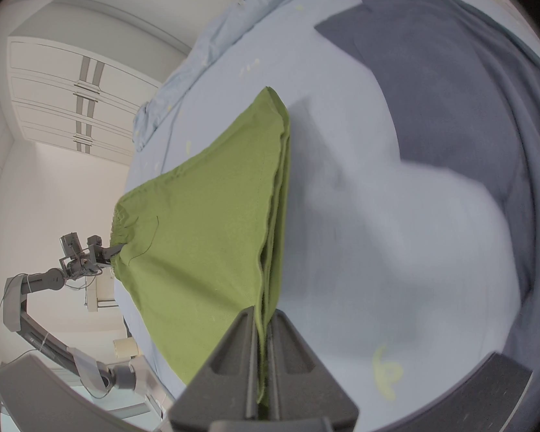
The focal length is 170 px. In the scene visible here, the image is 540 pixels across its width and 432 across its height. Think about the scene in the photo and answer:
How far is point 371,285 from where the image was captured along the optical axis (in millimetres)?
102

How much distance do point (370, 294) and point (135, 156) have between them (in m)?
1.38

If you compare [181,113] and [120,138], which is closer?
[181,113]

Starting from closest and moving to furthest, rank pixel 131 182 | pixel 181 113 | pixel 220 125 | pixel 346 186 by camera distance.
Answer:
pixel 346 186, pixel 220 125, pixel 181 113, pixel 131 182

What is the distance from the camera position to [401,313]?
85mm

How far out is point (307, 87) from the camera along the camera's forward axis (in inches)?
6.67

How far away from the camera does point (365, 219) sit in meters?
0.11

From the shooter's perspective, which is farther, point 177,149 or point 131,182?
point 131,182

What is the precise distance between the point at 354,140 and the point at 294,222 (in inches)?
3.47

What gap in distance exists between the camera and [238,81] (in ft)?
0.88

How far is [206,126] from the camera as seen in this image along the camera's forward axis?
0.30 m

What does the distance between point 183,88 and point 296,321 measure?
73.9 cm

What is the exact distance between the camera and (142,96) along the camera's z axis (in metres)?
0.91

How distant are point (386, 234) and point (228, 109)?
0.973ft

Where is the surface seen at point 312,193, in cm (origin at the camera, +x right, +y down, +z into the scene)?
(3.7, -2.0, 14.3)

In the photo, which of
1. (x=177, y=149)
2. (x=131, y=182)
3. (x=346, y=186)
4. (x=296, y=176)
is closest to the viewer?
(x=346, y=186)

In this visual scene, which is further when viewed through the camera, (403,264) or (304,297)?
(304,297)

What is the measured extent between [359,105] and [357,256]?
13.5 centimetres

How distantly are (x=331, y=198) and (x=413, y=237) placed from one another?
6.8 cm

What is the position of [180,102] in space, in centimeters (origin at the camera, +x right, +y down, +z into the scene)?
(-31.3, -41.1, 48.6)

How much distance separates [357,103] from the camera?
0.433ft

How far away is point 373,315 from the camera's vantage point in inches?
3.75

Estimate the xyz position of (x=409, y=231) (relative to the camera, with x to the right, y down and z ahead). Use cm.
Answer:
(9.4, 0.9, 9.5)
